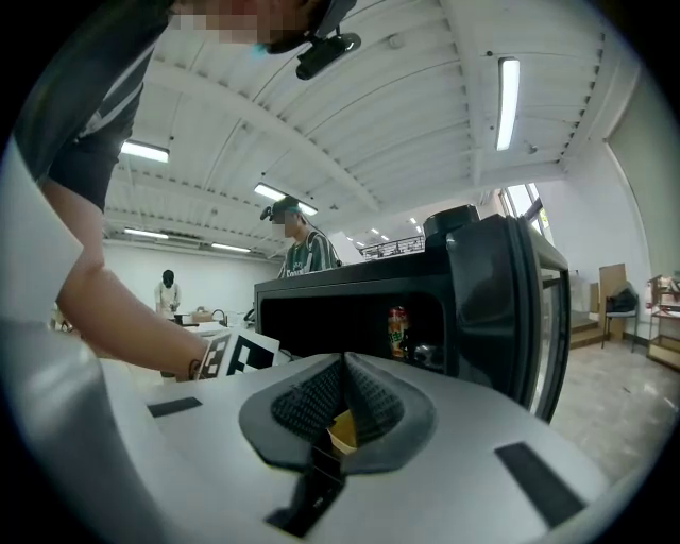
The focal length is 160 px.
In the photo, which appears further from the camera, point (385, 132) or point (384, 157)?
point (384, 157)

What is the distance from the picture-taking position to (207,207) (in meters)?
2.568

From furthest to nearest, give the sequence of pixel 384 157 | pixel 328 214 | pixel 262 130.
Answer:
pixel 328 214 > pixel 384 157 > pixel 262 130

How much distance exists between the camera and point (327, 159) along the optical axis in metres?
2.082

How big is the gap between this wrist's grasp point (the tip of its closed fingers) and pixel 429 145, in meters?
2.885

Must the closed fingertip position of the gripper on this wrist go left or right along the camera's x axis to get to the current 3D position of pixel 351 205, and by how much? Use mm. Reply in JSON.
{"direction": "right", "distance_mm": 203}

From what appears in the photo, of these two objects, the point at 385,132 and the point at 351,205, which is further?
the point at 351,205

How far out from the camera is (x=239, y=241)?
13.481 ft

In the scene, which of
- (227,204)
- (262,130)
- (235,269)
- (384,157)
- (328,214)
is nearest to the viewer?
(262,130)

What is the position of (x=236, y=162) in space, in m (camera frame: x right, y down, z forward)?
(-1.533, -1.600, 1.811)

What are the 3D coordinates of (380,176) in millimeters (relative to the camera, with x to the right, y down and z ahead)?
(677, -1659, 2516)

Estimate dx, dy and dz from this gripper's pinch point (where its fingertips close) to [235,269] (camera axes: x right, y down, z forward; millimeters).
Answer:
(-3362, -139, 4421)

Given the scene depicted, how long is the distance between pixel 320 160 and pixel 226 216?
2419mm

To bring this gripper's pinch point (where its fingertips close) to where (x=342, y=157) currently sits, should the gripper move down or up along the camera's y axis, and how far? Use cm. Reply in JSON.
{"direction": "up", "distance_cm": 174.0}

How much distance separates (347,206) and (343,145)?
1.484 meters

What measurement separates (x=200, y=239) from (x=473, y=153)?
6425mm

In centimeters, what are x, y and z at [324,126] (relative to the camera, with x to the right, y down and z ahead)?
(-21.4, -178.2, 156.7)

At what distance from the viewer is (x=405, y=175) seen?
2.479m

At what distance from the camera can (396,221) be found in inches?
143.76

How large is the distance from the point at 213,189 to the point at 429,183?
399.8 centimetres

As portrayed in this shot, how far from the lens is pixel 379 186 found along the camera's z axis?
2.757 m

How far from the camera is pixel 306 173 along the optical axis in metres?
2.305

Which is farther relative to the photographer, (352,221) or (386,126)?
(352,221)

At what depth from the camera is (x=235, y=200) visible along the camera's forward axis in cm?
258.7

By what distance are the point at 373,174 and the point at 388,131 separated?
82.3 cm

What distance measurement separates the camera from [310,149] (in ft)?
6.099

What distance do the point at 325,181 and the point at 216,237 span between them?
11.108 ft
